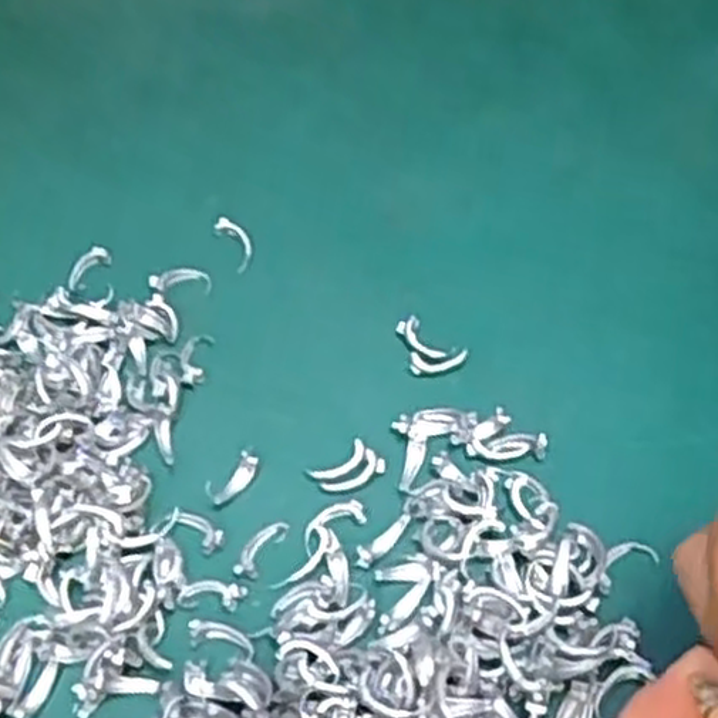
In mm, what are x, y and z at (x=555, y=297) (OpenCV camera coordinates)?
(72, -22, 375)

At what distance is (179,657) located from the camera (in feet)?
0.997

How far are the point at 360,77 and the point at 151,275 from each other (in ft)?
0.456

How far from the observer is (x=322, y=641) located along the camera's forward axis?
302 mm

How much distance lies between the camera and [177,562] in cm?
32.2

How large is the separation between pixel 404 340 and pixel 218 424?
7.1 centimetres

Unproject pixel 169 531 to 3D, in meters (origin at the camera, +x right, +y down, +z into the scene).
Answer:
(-0.058, 0.054, 0.329)

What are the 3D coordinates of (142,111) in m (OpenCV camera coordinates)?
(-0.094, -0.109, 0.463)

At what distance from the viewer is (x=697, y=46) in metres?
0.449

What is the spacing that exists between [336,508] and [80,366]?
10.4 cm

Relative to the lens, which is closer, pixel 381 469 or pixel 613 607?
pixel 613 607

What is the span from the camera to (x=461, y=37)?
18.63 inches

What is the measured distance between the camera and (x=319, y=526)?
1.071ft

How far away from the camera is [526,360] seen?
358 millimetres

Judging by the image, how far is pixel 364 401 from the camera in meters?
0.354

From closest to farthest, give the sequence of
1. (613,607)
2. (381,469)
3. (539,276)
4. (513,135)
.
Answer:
1. (613,607)
2. (381,469)
3. (539,276)
4. (513,135)

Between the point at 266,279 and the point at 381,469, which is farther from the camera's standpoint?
the point at 266,279

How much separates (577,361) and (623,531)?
65 mm

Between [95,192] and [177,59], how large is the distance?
0.311 feet

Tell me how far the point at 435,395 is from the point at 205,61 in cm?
21.7

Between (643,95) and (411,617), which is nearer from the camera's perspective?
(411,617)

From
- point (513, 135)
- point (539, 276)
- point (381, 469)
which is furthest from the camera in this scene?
point (513, 135)

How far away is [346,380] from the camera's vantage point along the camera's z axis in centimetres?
36.3
